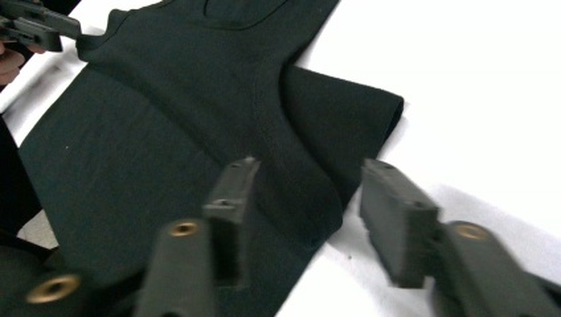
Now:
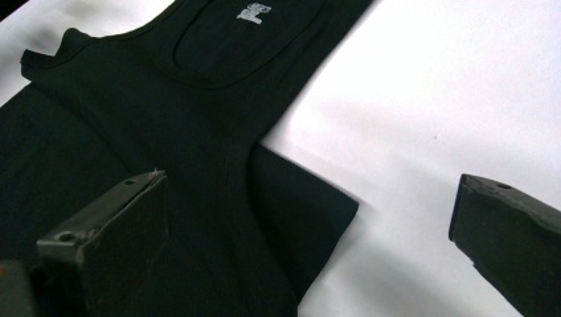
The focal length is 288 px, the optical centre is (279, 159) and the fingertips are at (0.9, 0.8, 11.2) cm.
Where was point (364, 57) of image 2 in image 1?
out of view
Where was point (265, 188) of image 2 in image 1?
[300, 102]
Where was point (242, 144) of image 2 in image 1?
[274, 64]
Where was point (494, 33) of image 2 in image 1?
out of view
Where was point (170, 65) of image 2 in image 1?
[201, 17]
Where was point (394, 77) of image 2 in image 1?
out of view
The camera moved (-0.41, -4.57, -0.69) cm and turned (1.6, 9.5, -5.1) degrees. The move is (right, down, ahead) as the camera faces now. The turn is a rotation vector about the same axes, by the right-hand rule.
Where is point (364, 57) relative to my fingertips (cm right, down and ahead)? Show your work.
Same point in image 1: out of view, so can't triangulate
Depth ≈ 20.6 cm
Right of the camera = (x - centre x) × depth / focal length = (364 - 279) × 20.6 / 288 = 6.1 cm
Down from the camera = (y - centre y) × depth / focal length = (57 - 159) × 20.6 / 288 = -7.3 cm
From the fingertips = (right, down, depth) - fingertips = (6.1, -7.3, 20.6) - (0.9, 0.8, 11.2) = (5.2, -8.1, 9.4) cm
Would closing now pinch that exact spot? no
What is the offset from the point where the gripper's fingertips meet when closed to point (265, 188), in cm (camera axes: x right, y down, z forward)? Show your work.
Same point in image 1: (300, 102)
Lens distortion: small
With the camera's turn undone = (300, 102) rotated by (-1.6, -9.5, 5.1) degrees = (257, 110)
Disparity in y = 110 - 188 = -78 px
Pixels from centre = 110 - 159 = -49 px
Depth = (focal length × move down - pixels from centre × move ahead) / disparity = (288 × (-4.57) - (-49) × (-0.69)) / (-78) = (-1316.16 - 33.81) / (-78) = -1349.97 / (-78) = 17.3 cm
Right of the camera = (x - centre x) × depth / focal length = (265 - 279) × 17.3 / 288 = -0.8 cm
Down from the camera = (y - centre y) × depth / focal length = (188 - 159) × 17.3 / 288 = 1.7 cm
From the fingertips = (right, down, depth) - fingertips = (-0.8, 1.7, 17.3) - (0.9, 0.8, 11.2) = (-1.7, 0.9, 6.1) cm
Would closing now pinch that exact spot? no
